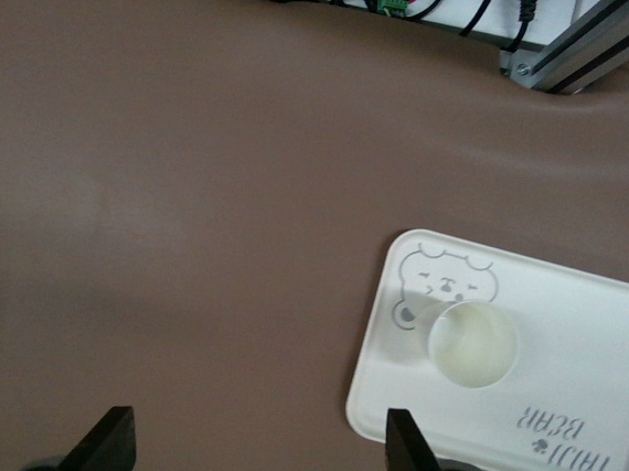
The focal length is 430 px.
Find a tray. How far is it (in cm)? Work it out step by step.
Pixel: (556, 424)
Edge pixels: (485, 467), (541, 261)
Size in pixels = √((541 − 485)² + (467 − 261)²) = 213 px
True size ≈ 22.1 cm
Depth = focal length × true size ÷ size in pixels = 430 × 22.1 ÷ 213 = 44.6 cm
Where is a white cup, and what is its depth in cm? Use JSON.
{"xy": [468, 336], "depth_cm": 43.6}
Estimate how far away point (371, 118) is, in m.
0.444
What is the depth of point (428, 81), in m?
0.442
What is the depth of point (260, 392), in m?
0.450
